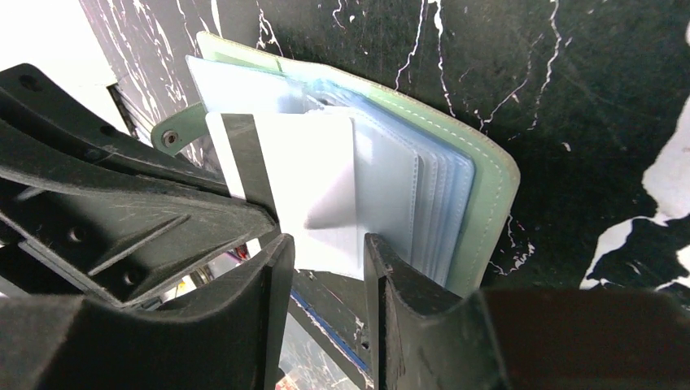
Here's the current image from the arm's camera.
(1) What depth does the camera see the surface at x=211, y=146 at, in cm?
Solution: approx. 30.4cm
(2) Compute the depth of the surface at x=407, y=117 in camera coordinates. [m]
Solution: approx. 0.111m
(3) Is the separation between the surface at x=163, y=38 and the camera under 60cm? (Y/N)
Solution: Y
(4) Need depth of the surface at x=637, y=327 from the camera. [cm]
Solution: approx. 3.1cm
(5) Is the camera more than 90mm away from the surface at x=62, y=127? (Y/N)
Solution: Y
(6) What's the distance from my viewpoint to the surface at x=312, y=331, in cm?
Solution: approx. 34.5cm
